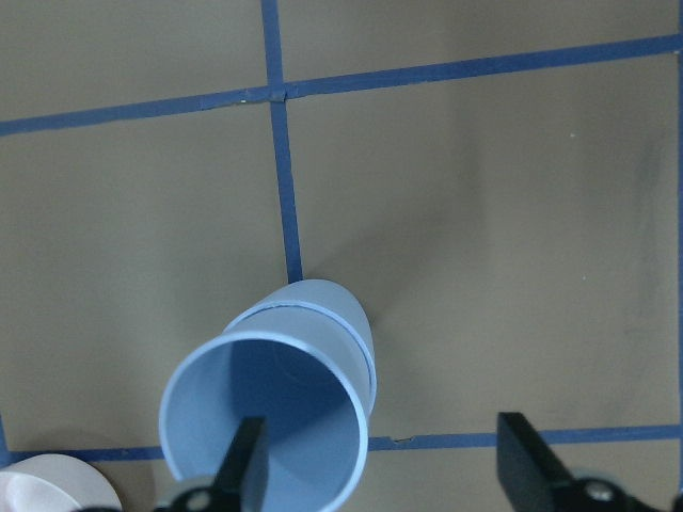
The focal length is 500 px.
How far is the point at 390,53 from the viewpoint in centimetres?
29.5

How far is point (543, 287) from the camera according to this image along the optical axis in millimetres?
304

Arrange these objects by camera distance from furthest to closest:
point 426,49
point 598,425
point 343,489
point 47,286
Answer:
1. point 47,286
2. point 598,425
3. point 426,49
4. point 343,489

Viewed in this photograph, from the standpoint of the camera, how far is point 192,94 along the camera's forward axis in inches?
12.26

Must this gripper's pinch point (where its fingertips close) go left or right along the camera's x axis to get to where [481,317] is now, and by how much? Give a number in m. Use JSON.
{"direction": "right", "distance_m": 0.075}

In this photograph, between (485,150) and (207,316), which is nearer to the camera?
(485,150)

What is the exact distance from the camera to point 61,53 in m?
0.32

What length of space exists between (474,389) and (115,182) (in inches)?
10.59

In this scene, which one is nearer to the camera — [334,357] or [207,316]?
[334,357]

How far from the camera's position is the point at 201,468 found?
7.81 inches

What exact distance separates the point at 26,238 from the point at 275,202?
6.96 inches

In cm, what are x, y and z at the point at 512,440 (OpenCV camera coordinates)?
(4.7, 5.0, 13.6)

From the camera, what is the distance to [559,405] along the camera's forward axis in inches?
12.35

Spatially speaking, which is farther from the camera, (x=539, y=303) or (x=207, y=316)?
(x=207, y=316)

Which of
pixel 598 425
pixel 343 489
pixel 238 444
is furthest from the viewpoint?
pixel 598 425

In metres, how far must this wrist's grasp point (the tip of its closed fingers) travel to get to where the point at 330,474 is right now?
0.05

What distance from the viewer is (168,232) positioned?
0.33 meters

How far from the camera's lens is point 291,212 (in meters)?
0.32

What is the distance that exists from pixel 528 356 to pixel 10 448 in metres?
0.38

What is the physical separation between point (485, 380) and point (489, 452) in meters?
0.05

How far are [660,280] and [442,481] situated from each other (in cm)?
18.7

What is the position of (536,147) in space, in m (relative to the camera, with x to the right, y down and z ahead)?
(0.114, -0.065, 0.293)

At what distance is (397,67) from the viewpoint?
0.29 meters

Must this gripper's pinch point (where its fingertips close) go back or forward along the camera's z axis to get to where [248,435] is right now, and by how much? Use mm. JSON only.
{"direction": "back", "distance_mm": 22}

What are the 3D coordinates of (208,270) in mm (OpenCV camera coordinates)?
(-88, 8, 327)

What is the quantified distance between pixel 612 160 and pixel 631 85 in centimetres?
4.3

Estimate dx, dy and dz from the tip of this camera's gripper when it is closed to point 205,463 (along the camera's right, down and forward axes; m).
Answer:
(-0.068, 0.026, 0.042)
